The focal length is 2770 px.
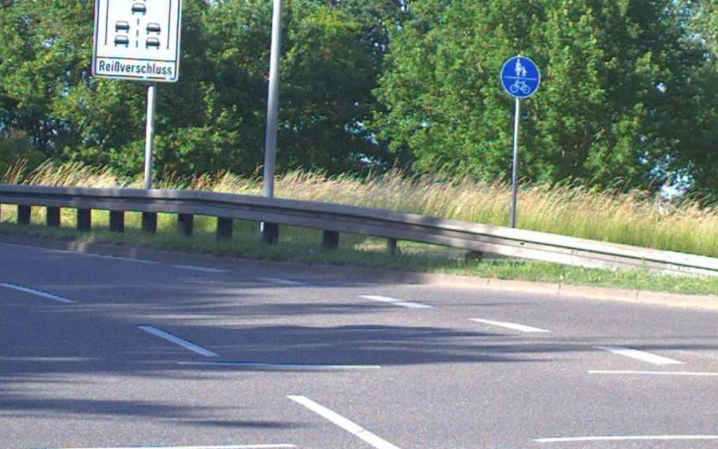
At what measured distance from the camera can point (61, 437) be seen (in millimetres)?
15197

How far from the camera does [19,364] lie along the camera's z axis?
775 inches

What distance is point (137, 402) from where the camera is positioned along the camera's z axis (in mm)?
17467

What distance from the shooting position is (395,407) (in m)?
17.6

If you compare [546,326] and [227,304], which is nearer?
[546,326]

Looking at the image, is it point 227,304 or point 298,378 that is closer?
point 298,378

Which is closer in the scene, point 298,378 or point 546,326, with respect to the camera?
point 298,378

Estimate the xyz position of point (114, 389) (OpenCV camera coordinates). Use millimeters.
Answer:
(-1593, 1067, 18081)

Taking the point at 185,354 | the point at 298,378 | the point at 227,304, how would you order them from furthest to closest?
1. the point at 227,304
2. the point at 185,354
3. the point at 298,378

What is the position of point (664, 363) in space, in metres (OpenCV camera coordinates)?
(2.36, 1.07, 21.52)

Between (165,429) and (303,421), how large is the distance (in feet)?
3.53

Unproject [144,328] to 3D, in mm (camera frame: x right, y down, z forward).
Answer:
(-1812, 877, 23448)

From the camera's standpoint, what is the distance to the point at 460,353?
21.9 meters

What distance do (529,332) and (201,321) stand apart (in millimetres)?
2925

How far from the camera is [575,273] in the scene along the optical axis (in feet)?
97.8

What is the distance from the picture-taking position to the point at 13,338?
22213 millimetres

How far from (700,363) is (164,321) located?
5.35 meters

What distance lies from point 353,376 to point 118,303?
732 centimetres

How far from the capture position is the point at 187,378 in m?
18.9

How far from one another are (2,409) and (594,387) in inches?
184

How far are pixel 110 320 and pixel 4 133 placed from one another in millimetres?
50537

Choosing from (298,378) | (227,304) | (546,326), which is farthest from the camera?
(227,304)

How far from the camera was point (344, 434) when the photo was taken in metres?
15.9
